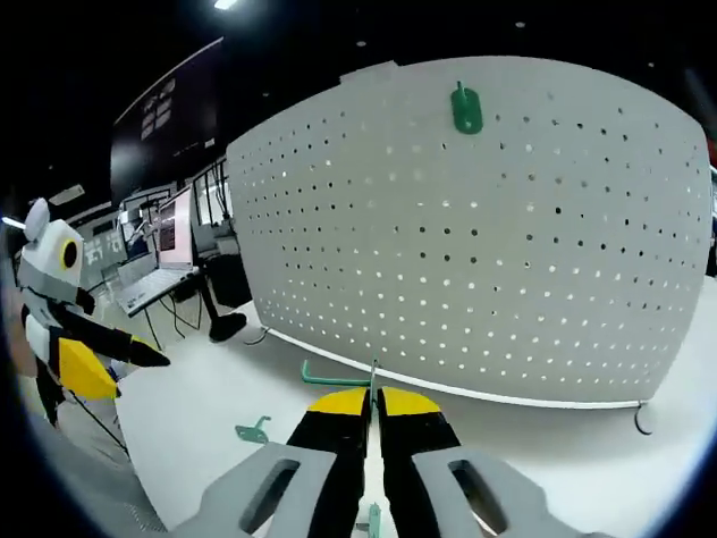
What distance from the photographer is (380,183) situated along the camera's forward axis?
22.7cm

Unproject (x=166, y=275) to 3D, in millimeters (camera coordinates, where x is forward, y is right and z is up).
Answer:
(590, -621, -15)

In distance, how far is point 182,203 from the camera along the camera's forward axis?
568mm

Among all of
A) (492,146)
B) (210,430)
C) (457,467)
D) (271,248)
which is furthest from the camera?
(271,248)

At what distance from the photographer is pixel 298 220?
0.305m

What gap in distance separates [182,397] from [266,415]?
171mm

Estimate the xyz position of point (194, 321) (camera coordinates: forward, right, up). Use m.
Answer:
(2.092, -1.764, -0.547)

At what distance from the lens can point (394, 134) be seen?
0.660 feet

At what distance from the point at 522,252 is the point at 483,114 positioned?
0.125 metres

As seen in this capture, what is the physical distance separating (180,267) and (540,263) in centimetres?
82.9

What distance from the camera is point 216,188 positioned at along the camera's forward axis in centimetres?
472.0

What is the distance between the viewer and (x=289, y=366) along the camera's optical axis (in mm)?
356

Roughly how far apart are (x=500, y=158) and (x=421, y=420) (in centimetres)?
19.6

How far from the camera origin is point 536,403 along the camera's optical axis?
20.1 centimetres

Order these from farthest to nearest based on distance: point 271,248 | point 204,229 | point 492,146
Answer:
point 204,229 → point 271,248 → point 492,146

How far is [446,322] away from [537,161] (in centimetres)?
18.4

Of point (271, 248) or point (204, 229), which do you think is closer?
point (271, 248)

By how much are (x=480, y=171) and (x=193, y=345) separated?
587 mm

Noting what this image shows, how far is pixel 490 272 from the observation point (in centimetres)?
19.7

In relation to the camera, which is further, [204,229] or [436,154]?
[204,229]

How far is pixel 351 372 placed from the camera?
33.0 centimetres

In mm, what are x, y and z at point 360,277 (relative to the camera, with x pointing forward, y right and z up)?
(282, 2, -10)

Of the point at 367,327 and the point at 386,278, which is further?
the point at 367,327
